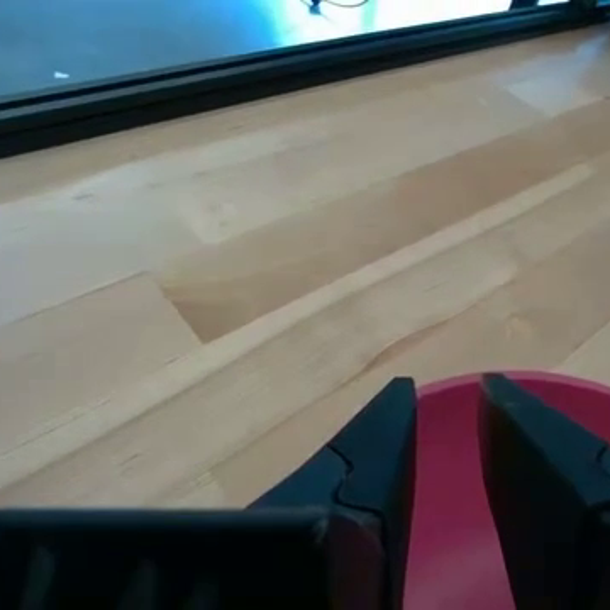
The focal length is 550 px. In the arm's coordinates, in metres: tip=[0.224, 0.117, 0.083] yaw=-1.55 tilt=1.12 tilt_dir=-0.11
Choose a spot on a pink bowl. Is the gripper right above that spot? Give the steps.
Pink bowl: at (458, 578)
Spot straight below the gripper: (338, 571)
Offset right in the picture ≈ 0.033 m
Offset up in the picture ≈ -0.007 m
Picture right, in the arm's axes = (cos(yaw), sin(yaw)) = (cos(-1.55), sin(-1.55)) = (0.021, -1.000)
Picture up, in the arm's axes = (-sin(yaw), cos(yaw)) = (1.000, 0.021)
Move = offset right × picture right + offset up × picture up = 0.033 × (0.021, -1.000) + (-0.007) × (1.000, 0.021) = (-0.006, -0.033) m
Goal = tip + move = (0.224, 0.117) + (-0.006, -0.033) = (0.218, 0.084) m
Distance to move = √((-0.006)² + (-0.033)²) = 0.034 m
Lined up (within 0.02 m)? 0.034 ≥ 0.02, so no
